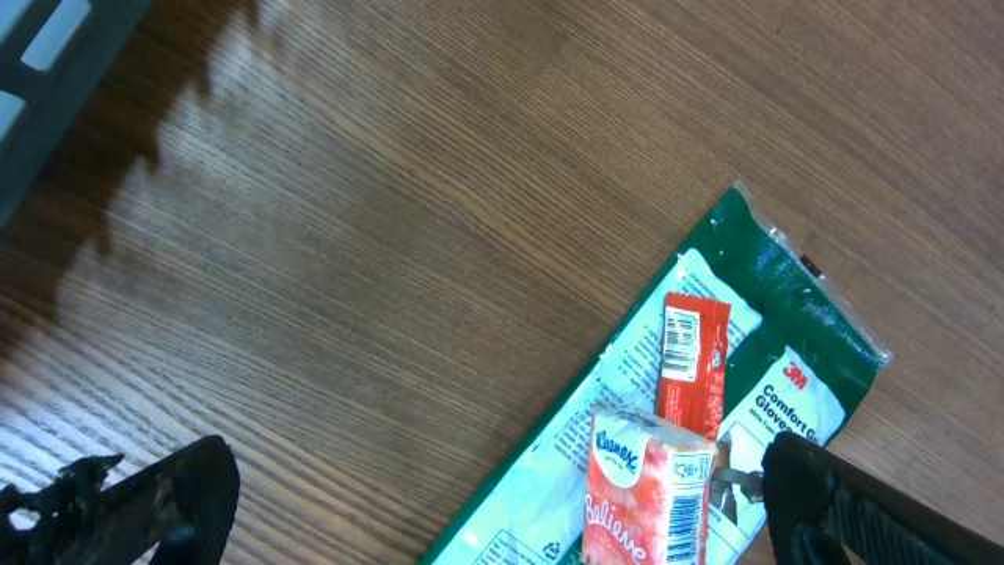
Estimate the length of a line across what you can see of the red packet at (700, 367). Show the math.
Actual size ≈ 2.9 cm
Edge pixels: (661, 364), (724, 369)
Size in pixels = √((724 - 661)² + (369 - 364)²) = 63 px
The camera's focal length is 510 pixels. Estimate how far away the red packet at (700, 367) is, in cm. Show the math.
Depth = focal length × actual size / size in pixels = 510 × 2.9 / 63 = 23.5 cm
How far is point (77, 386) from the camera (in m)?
0.204
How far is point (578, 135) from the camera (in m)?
0.245
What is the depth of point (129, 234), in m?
0.206
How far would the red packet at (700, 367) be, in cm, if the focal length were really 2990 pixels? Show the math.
Depth = focal length × actual size / size in pixels = 2990 × 2.9 / 63 = 137.6 cm
